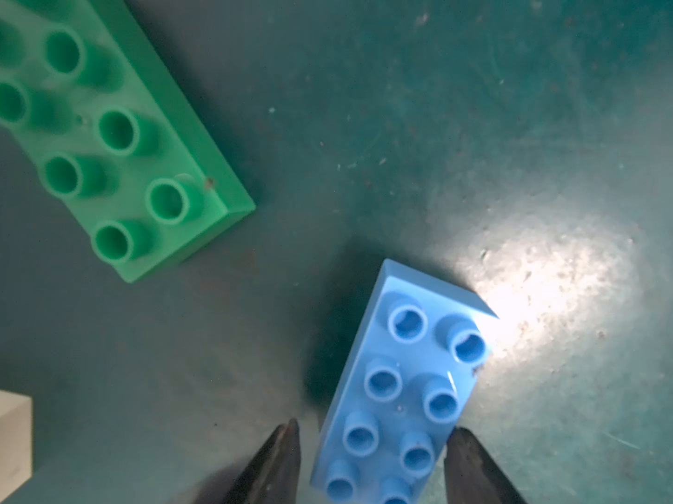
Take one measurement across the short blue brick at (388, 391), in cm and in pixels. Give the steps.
Physical size ≈ 3.2 cm
Endpoints: (343, 374), (458, 417)
Apparent size = √((458 − 343)² + (417 − 374)²) = 123 px
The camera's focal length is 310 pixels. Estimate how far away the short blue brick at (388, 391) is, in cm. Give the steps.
Depth = focal length × physical size ÷ apparent size = 310 × 3.2 ÷ 123 = 8.1 cm
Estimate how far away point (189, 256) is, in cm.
9.2
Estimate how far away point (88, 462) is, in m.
0.110
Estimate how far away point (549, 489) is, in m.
0.108
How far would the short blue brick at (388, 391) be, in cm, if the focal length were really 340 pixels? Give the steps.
Depth = focal length × physical size ÷ apparent size = 340 × 3.2 ÷ 123 = 8.8 cm
